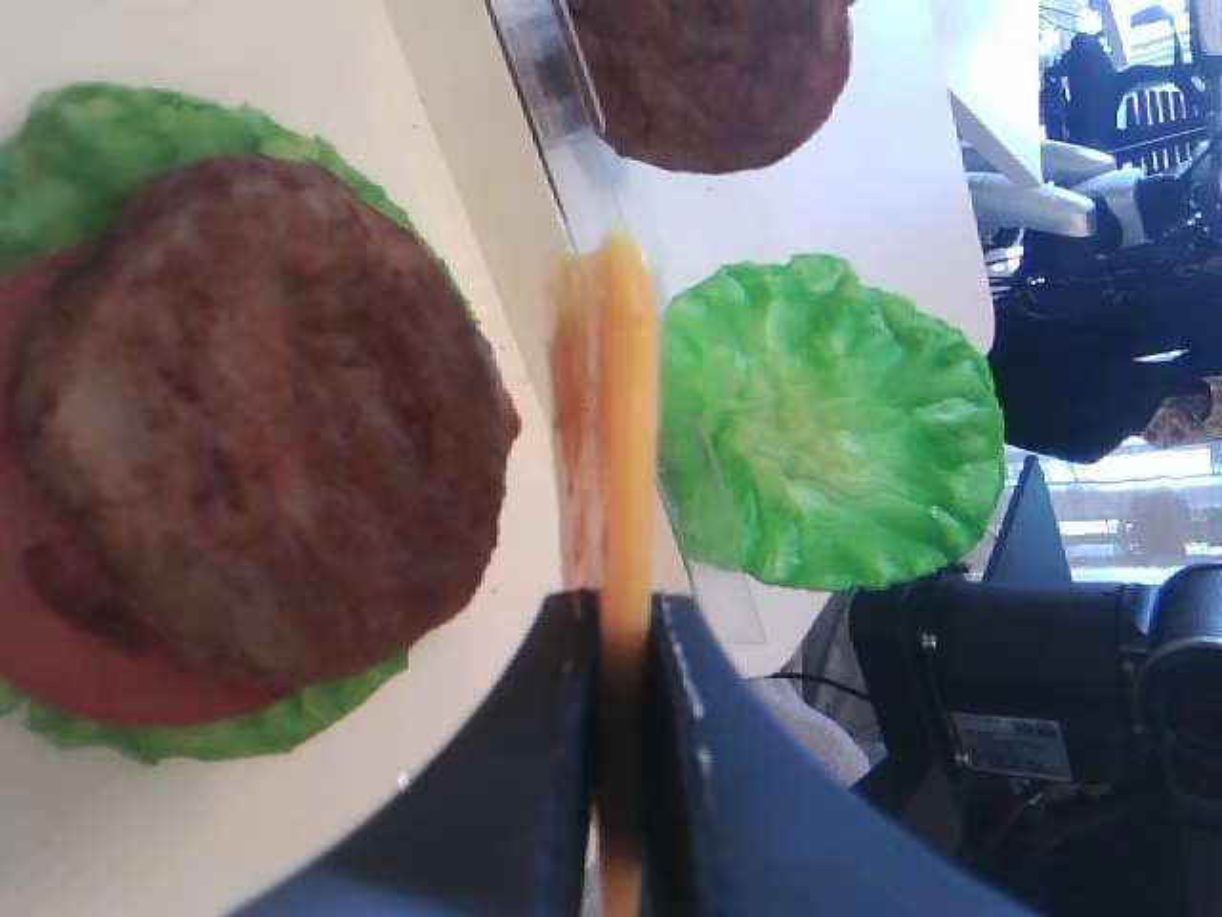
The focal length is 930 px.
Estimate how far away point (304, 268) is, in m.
0.161
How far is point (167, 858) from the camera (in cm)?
17.7
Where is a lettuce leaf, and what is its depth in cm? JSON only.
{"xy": [833, 453], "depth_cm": 29.6}
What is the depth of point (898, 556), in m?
0.303
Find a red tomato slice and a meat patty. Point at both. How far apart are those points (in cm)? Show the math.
Red tomato slice: at (79, 669), depth ≈ 13.4 cm
Meat patty: at (260, 409), depth ≈ 15.1 cm
Offset in the image plane ≈ 4.2 cm
Depth offset = 15.1 - 13.4 = 1.7 cm
Distance = √(offset in the image plane² + depth offset²) = √(4.2² + 1.7²) = 4.5 cm
